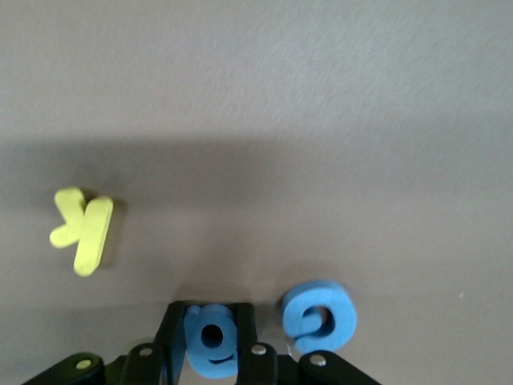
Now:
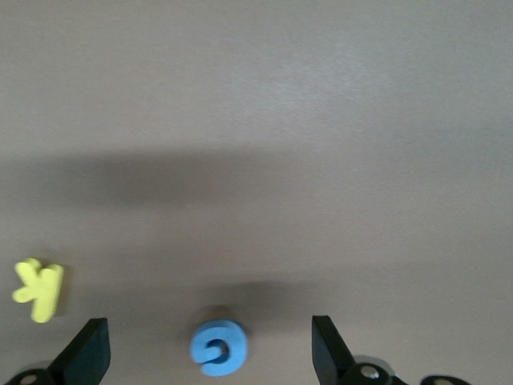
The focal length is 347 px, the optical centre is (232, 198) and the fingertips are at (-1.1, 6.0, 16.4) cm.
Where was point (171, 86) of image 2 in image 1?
out of view
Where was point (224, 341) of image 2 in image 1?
[325, 309]
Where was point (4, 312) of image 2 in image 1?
[35, 259]
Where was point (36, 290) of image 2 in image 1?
[78, 231]
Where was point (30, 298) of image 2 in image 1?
[71, 241]
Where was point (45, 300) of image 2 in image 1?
[89, 245]
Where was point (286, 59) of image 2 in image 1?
out of view
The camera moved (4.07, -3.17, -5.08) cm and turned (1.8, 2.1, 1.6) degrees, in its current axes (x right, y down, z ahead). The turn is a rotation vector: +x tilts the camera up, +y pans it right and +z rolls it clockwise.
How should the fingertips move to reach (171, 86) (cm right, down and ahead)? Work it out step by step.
In image 1: out of view, so can't triangulate
Depth ≈ 17.7 cm
Right of the camera = (x - centre x) × depth / focal length = (171 - 232) × 17.7 / 347 = -3.1 cm
Down from the camera = (y - centre y) × depth / focal length = (86 - 198) × 17.7 / 347 = -5.7 cm
From the fingertips = (right, down, depth) - fingertips = (-3.1, -5.7, 17.7) - (-1.1, 6.0, 16.4) = (-2.0, -11.7, 1.3) cm
Between the fingers? no
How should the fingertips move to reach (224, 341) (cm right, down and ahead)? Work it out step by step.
In image 1: (325, 309)
Lens distortion: small
Without the rotation = (325, 309) rotated by (-1.8, -2.1, -1.6) degrees = (316, 318)
Parallax in x = 316 - 224 = 92 px
Pixels from centre = 316 - 232 = 84 px
Depth = (focal length × move right - pixels from centre × move ahead) / parallax = (347 × 4.07 - 84 × (-5.08)) / 92 = (1412.29 - (-426.72)) / 92 = 1839.01 / 92 = 20.0 cm
Right of the camera = (x - centre x) × depth / focal length = (224 - 232) × 20.0 / 347 = -0.5 cm
Down from the camera = (y - centre y) × depth / focal length = (341 - 198) × 20.0 / 347 = 8.2 cm
From the fingertips = (right, down, depth) - fingertips = (-0.5, 8.2, 20.0) - (-1.1, 6.0, 16.4) = (0.6, 2.2, 3.6) cm
Between the fingers? no
